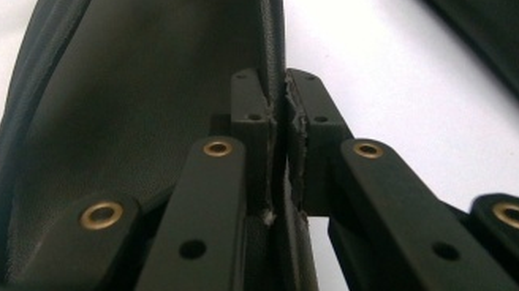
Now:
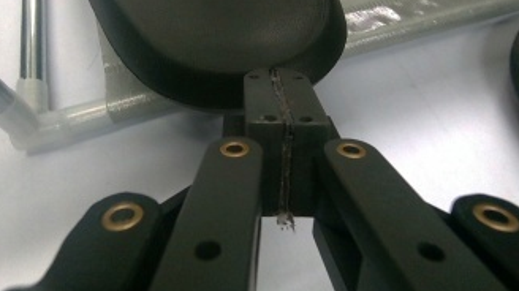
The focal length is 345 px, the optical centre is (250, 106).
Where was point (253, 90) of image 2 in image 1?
on the gripper
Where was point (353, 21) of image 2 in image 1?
out of view
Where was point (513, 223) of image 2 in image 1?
on the gripper
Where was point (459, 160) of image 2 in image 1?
out of view
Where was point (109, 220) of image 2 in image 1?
on the gripper
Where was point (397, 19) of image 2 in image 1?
out of view
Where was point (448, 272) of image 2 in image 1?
on the gripper
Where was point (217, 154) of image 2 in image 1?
on the gripper
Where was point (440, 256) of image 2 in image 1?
on the gripper
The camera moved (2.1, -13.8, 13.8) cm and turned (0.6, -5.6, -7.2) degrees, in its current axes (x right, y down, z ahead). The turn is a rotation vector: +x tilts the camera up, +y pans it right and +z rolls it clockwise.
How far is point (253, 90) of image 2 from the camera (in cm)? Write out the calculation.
Match in image 1: it moves with the camera, so can't triangulate
Depth ≈ 9.2 cm
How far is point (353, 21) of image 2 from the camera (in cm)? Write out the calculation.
Match in image 1: out of view, so can't triangulate
Depth ≈ 16.1 cm
